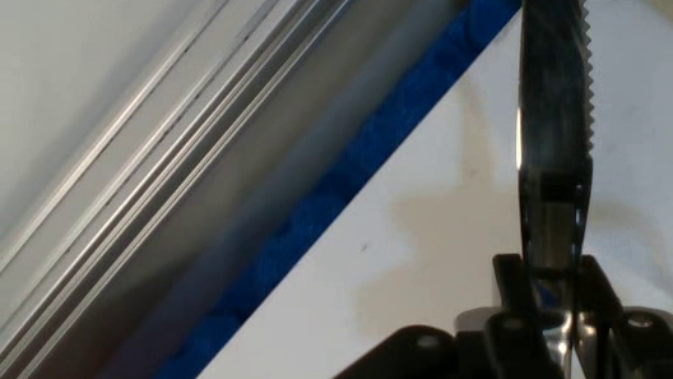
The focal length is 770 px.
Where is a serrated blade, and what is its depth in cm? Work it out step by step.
Location: (553, 157)
Endpoints: (519, 118), (590, 118)
Apparent size = 590 - 519 = 71 px
Physical size ≈ 1.5 cm
Distance from the camera = focal length * physical size / apparent size = 770 * 1.5 / 71 = 16.3 cm
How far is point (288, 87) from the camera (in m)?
0.589
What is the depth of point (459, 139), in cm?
45.2
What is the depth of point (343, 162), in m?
0.692
